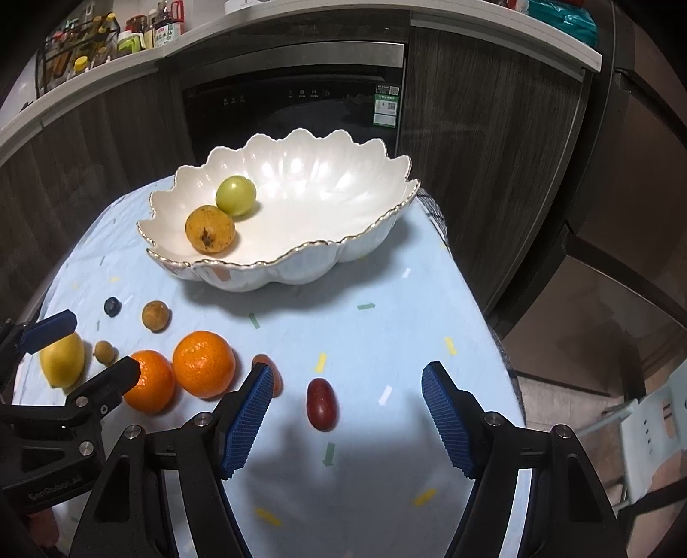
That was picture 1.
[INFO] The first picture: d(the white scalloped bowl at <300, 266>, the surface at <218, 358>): 7.8 cm
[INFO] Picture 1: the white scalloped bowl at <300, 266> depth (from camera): 16.4 cm
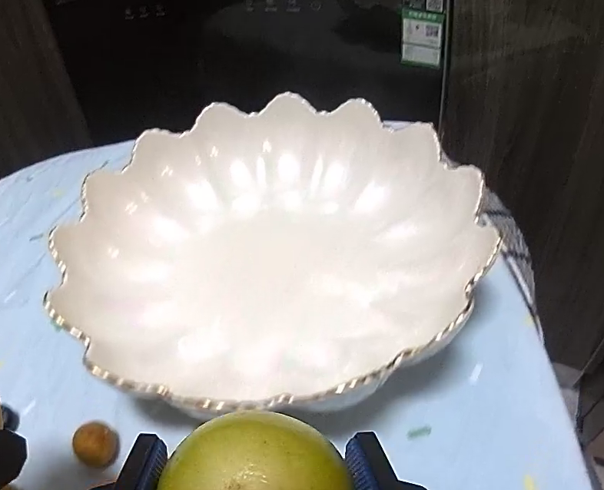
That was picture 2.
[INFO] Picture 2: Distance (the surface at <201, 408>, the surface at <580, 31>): 47.3 cm
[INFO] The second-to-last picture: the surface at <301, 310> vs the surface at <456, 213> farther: The surface at <456, 213>
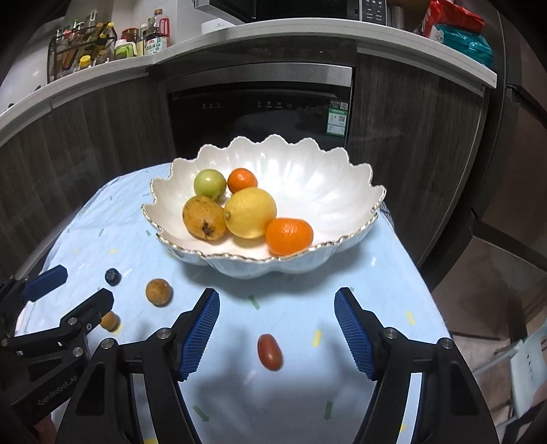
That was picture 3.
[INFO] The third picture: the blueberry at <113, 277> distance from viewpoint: 18.8 cm
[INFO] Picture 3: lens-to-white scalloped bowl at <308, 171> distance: 32.4 cm
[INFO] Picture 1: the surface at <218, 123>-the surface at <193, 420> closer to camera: The surface at <193, 420>
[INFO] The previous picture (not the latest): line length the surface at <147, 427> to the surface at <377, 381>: 14.4 cm
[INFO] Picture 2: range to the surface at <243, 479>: 8.1 cm
